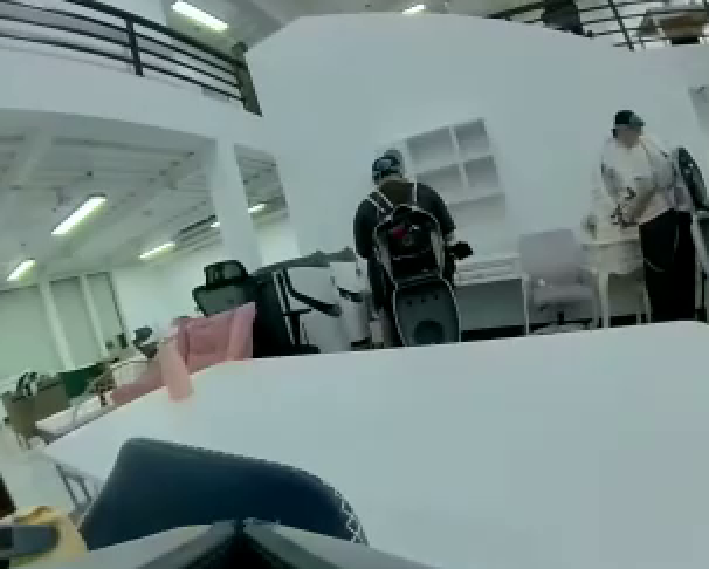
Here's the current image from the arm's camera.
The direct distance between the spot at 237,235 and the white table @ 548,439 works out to 10.1 feet.
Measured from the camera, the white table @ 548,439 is 1.1 feet away.
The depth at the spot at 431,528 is 0.8 feet.
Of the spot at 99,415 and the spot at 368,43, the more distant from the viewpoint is the spot at 368,43.
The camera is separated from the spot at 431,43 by 10.5 feet.
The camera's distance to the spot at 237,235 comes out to 10.2 feet.
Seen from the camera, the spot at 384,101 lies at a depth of 11.1 feet.
